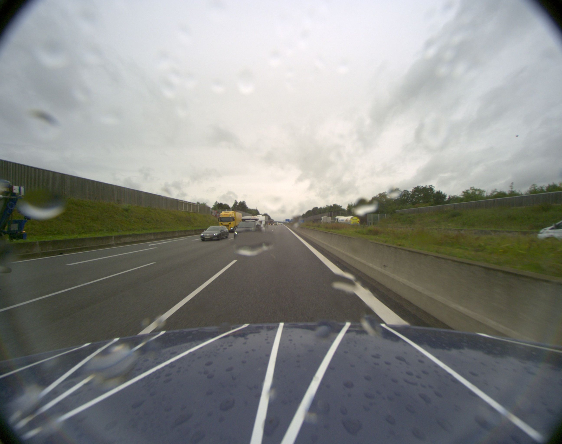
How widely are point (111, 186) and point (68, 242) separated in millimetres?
17208

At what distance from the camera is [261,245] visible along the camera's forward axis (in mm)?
14554

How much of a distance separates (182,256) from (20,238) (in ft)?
19.2

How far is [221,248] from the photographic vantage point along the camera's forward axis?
13.6 metres

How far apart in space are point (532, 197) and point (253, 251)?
36.5 m

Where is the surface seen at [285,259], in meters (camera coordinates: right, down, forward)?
(0.17, 1.58, 8.81)

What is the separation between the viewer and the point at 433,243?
19.4 feet

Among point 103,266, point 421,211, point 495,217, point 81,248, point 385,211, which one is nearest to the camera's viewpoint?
point 103,266

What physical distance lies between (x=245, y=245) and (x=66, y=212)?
692 inches

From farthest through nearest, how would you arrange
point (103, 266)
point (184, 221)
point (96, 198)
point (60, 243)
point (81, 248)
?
point (184, 221)
point (96, 198)
point (81, 248)
point (60, 243)
point (103, 266)

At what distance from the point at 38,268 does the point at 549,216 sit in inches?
1612

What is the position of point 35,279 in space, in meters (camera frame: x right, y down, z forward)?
(-8.47, 1.89, 6.79)

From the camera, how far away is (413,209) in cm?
4975

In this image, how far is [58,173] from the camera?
2013 centimetres

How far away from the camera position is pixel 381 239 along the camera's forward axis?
27.1 feet

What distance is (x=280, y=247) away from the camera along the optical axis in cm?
1302

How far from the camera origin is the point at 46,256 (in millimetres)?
11618

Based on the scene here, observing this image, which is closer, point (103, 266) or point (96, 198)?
point (103, 266)

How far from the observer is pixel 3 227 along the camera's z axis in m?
4.76

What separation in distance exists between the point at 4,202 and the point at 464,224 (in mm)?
41446

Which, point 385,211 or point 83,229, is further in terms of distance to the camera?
point 385,211

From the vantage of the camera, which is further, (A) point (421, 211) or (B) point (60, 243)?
(A) point (421, 211)

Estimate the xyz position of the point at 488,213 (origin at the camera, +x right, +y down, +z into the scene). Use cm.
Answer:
(2931, -149, 2805)
